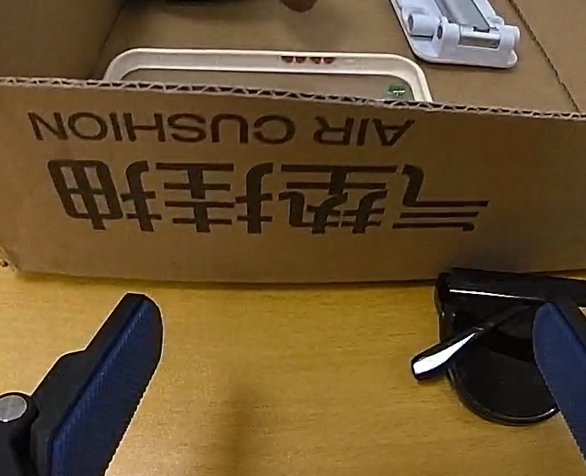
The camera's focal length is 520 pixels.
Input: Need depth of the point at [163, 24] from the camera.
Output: 10.4 inches.
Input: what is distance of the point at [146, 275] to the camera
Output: 7.0 inches.
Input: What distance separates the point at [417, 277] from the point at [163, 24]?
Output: 7.6 inches.
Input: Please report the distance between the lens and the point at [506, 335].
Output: 6.7 inches.
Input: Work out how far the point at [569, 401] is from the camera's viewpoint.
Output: 3.6 inches.
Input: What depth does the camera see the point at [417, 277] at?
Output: 7.2 inches.
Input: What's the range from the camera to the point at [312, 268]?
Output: 6.9 inches.
